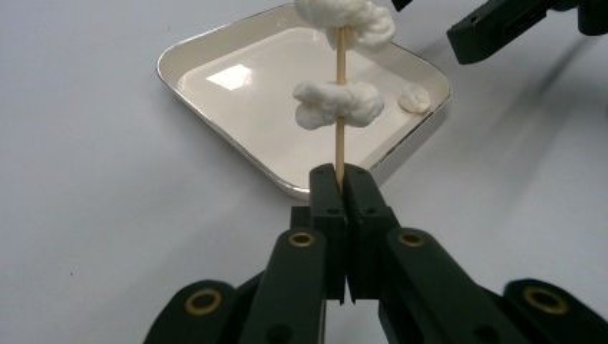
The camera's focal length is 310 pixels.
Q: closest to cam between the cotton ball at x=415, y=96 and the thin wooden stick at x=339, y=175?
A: The thin wooden stick
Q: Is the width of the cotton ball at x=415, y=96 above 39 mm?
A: Nope
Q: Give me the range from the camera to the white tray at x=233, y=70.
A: 21.9 cm
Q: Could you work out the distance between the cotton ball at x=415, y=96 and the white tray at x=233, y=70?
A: 12.6 cm
